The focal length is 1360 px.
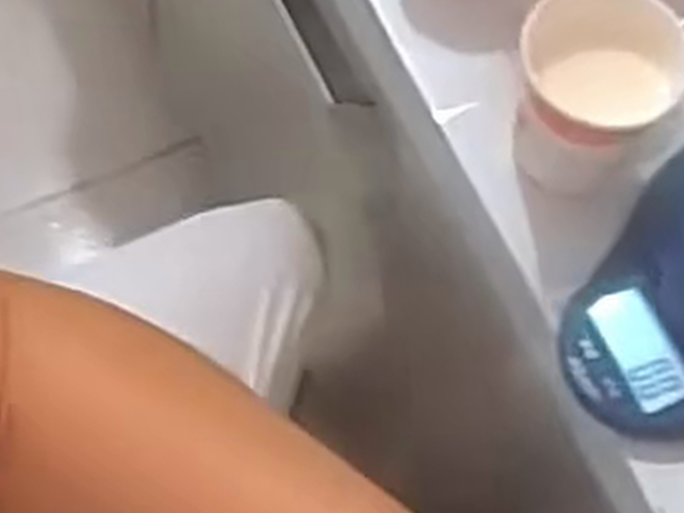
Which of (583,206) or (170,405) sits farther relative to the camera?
(583,206)

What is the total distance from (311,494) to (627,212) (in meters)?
0.272

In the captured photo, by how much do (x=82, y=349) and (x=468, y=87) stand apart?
28.7 centimetres

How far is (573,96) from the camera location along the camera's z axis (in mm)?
551

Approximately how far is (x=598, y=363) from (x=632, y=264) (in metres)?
0.045

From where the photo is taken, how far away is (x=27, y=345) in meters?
0.401

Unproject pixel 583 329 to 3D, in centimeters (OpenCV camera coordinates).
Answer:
(10.0, 3.0, 57.1)

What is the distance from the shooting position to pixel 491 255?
0.635 m

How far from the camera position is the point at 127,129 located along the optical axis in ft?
5.806

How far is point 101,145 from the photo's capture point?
1774mm

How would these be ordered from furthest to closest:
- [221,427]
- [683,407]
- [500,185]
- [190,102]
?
[190,102], [500,185], [683,407], [221,427]

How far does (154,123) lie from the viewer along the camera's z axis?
5.793ft

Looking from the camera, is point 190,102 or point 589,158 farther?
point 190,102

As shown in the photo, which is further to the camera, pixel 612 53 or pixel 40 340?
pixel 612 53

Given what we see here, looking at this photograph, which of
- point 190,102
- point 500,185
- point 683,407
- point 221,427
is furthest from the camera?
point 190,102

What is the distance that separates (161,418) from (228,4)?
1355mm

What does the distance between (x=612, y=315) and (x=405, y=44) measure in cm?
16.8

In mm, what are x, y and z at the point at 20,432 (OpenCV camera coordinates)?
(-93, 51, 399)

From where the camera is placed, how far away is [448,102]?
2.071 feet

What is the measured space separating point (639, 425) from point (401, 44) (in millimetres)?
209

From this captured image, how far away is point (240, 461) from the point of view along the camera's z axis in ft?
1.270

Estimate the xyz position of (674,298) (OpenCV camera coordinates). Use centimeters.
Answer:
(13.9, 1.7, 57.4)

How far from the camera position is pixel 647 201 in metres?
0.593
